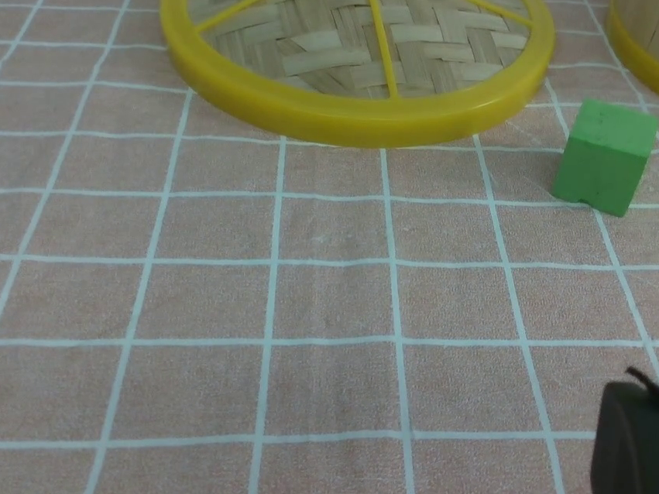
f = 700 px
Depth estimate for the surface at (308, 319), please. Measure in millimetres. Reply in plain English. The camera sees the surface at (308, 319) at a depth of 264 millimetres.
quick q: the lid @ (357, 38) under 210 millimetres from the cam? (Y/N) N.
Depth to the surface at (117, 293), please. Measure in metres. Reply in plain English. The distance from the camera to the surface at (117, 293) is 0.270 metres.
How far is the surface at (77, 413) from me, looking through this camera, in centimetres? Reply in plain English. Relative to the camera, the surface at (77, 413) sits at a depth of 23.5 centimetres.
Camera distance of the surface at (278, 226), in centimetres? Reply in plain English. The surface at (278, 226) lies at roughly 29.8 centimetres from the camera.
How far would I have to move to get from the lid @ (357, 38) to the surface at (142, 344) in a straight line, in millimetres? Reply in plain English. The real-world distance between the lid @ (357, 38) and the surface at (142, 344) is approximately 190 millimetres.
